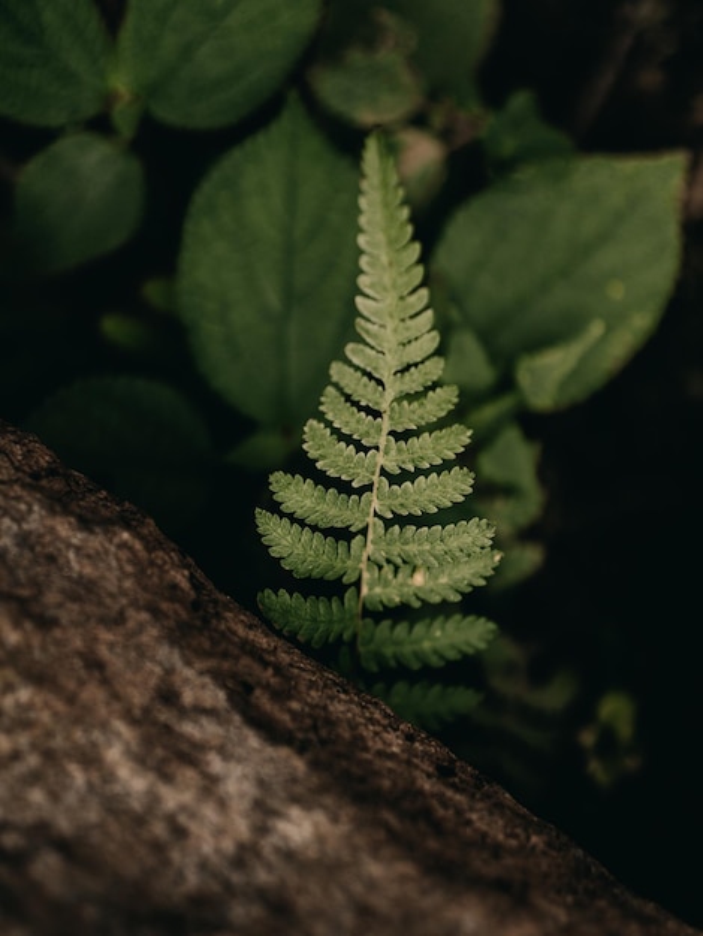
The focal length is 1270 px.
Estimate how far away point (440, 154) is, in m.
0.423
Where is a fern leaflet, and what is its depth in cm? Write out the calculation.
Pixel: (368, 467)
Endpoints: (377, 135), (400, 709)
Size in pixels = sqrt((400 - 377)^2 + (709 - 135)^2) = 574 px
Physical size ≈ 14.8 cm
Depth = focal length * physical size / size in pixels = 1270 * 14.8 / 574 = 32.7 cm
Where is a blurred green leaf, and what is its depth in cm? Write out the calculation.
Pixel: (271, 268)
Endpoints: (259, 420), (292, 100)
Size in pixels = sqrt((292 - 259)^2 + (420 - 100)^2) = 322 px
Physical size ≈ 9.6 cm
Depth = focal length * physical size / size in pixels = 1270 * 9.6 / 322 = 37.9 cm
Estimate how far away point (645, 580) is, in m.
0.458
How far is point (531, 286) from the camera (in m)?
0.412
